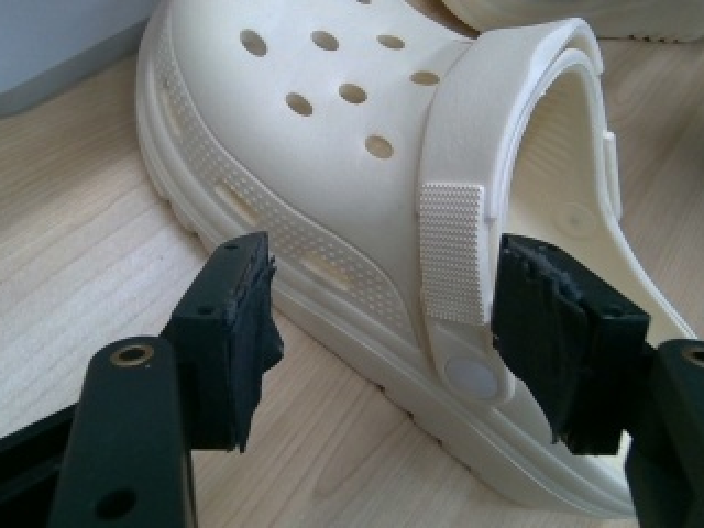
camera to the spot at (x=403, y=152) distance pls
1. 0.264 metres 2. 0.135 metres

2.

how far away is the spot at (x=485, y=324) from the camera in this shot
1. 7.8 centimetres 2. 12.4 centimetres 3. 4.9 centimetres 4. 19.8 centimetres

2.

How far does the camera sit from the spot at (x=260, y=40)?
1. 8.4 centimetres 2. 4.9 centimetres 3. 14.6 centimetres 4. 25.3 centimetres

3.

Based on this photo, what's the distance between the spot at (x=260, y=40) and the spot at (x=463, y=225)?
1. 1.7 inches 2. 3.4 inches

2.

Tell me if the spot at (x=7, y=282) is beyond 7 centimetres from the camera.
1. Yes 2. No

1.

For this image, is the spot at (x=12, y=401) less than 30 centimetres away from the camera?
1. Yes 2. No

1.

